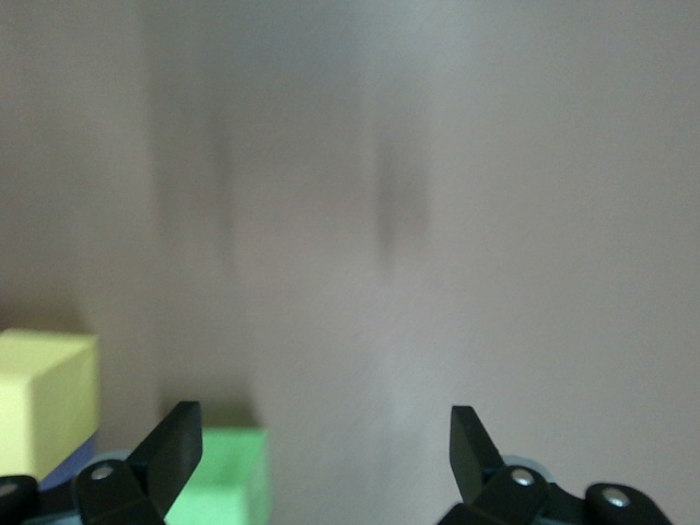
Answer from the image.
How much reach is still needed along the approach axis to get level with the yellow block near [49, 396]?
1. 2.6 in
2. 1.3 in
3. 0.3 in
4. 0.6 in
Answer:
1
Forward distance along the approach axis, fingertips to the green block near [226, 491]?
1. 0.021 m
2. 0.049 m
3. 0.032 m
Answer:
2
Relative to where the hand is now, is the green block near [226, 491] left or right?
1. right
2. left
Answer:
2
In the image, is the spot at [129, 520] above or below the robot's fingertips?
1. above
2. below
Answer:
2
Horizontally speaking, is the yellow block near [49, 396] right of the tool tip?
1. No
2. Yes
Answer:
1
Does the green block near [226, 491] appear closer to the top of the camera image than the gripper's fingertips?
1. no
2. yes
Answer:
1
